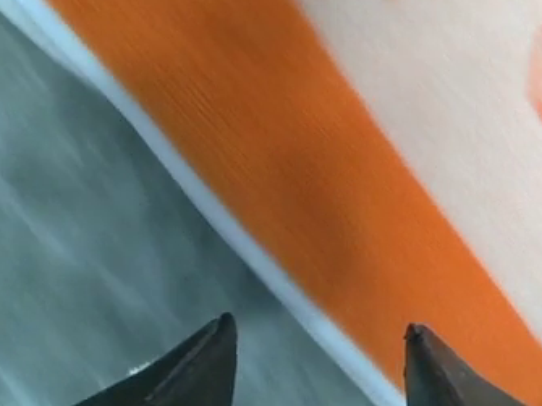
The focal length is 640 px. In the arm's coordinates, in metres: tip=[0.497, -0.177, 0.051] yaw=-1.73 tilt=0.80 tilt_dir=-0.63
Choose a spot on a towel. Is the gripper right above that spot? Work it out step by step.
Towel: pixel (448, 94)
Where the gripper would land: (276, 304)
Error right in the image ≈ 0.052 m
Error up in the image ≈ 0.059 m
Image right, in the arm's axes = (cos(yaw), sin(yaw)) = (cos(-1.73), sin(-1.73)) = (-0.159, -0.987)
Image up, in the arm's axes = (-sin(yaw), cos(yaw)) = (0.987, -0.159)
Move = error right × image right + error up × image up = 0.052 × (-0.159, -0.987) + 0.059 × (0.987, -0.159) = (0.050, -0.061) m
Goal = tip + move = (0.497, -0.177) + (0.050, -0.061) = (0.547, -0.238) m
Distance to move = √(0.050² + (-0.061)²) = 0.079 m
Lined up (within 0.02 m)? 0.079 ≥ 0.02, so no
